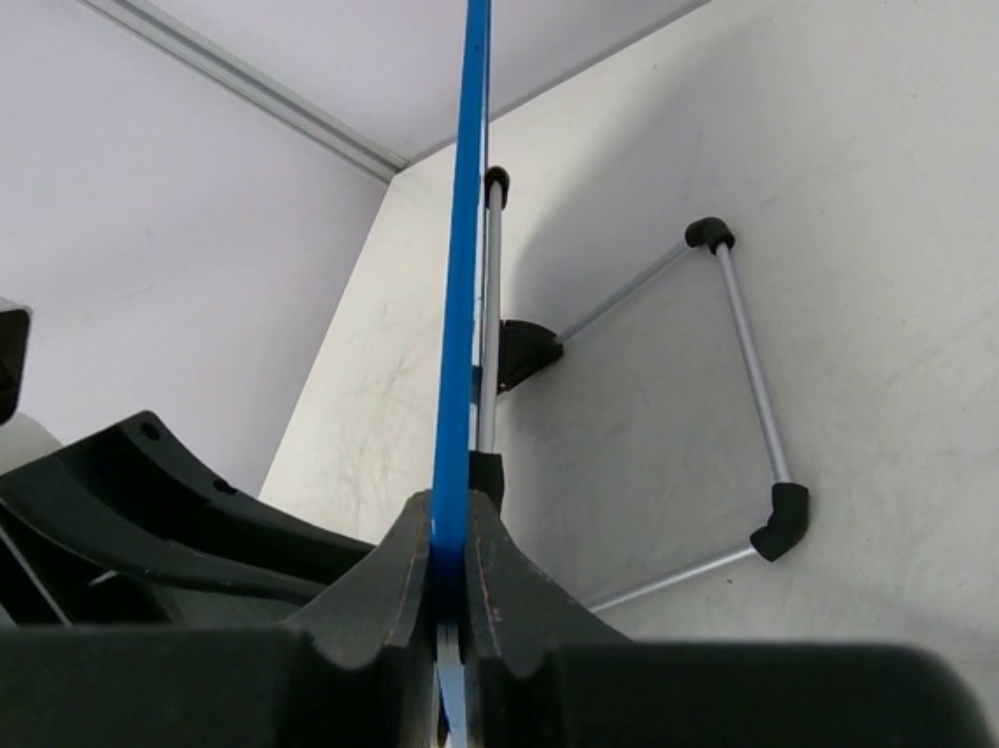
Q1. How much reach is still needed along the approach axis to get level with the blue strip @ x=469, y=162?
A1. about 64 mm

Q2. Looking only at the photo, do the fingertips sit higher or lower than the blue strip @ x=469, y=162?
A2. lower

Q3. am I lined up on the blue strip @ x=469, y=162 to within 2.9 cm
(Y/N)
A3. N

